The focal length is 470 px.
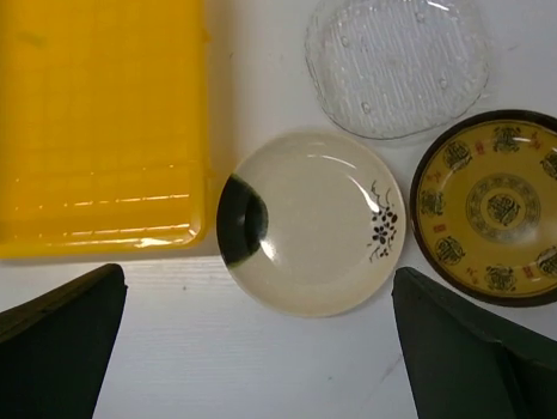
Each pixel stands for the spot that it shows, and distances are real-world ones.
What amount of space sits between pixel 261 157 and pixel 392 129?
11.3 centimetres

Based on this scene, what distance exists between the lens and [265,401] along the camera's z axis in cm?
37.9

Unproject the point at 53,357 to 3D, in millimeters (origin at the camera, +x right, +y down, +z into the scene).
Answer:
(-50, 33, 102)

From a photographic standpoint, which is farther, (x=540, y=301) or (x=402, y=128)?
(x=402, y=128)

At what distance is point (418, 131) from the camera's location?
39.1 centimetres

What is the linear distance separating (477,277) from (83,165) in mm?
354

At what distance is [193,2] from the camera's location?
381 mm

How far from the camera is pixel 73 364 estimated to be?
0.113m

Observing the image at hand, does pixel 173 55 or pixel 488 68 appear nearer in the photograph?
pixel 488 68

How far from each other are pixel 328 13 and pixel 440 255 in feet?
0.756

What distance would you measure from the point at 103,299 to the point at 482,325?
9.8 cm

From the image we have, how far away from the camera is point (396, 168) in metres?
0.390

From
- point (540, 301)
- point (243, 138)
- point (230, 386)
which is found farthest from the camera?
point (243, 138)

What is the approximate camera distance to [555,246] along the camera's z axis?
359 millimetres

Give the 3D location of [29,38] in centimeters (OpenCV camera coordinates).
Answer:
(-24.5, -16.8, 45.8)

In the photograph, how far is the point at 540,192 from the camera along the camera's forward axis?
1.204ft

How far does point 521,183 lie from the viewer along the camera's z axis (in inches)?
14.57

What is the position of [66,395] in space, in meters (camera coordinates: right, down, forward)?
(-0.050, 0.044, 0.108)

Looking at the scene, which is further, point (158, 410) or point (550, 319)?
point (158, 410)

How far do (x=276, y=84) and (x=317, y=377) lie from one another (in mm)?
251

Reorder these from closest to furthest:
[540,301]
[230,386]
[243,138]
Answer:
[540,301] < [230,386] < [243,138]

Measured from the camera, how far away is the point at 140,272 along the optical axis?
410 millimetres

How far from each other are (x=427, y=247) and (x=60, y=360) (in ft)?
1.008
